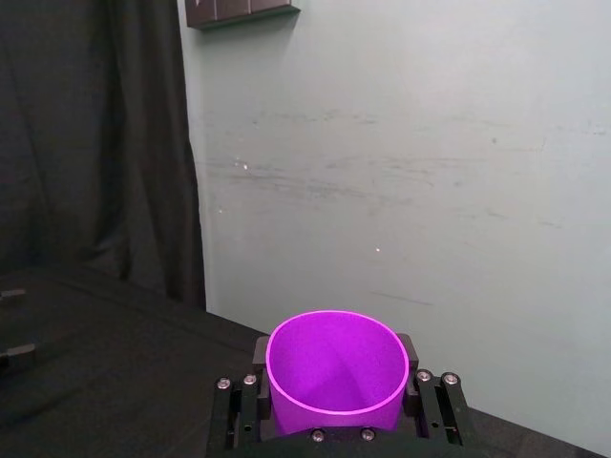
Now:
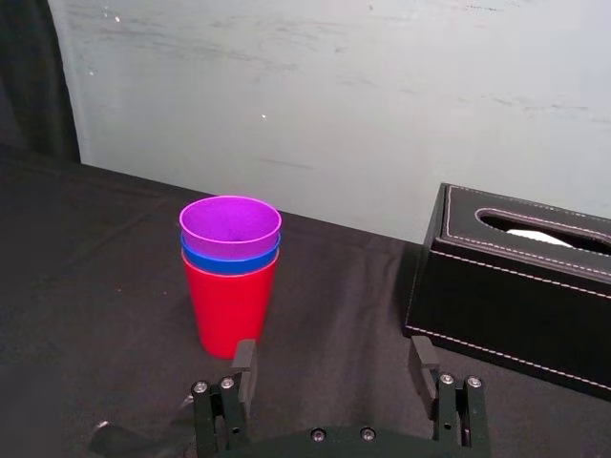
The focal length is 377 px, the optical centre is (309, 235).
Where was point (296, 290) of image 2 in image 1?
out of view
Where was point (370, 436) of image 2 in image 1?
on the gripper
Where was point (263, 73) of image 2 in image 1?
[378, 208]
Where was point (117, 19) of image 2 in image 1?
[245, 167]
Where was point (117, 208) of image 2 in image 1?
[227, 371]
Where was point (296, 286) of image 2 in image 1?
out of view
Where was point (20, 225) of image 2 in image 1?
[136, 392]
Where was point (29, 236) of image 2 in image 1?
[141, 408]
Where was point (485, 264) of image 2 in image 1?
out of view
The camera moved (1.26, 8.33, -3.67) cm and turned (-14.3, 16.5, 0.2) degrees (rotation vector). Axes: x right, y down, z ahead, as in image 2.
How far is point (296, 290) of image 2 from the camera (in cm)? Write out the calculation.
Same point in image 1: out of view, so can't triangulate
Estimated depth ≈ 35.2 cm
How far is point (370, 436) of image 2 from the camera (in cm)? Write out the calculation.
Same point in image 1: it moves with the camera, so can't triangulate
Estimated depth ≈ 11.7 cm
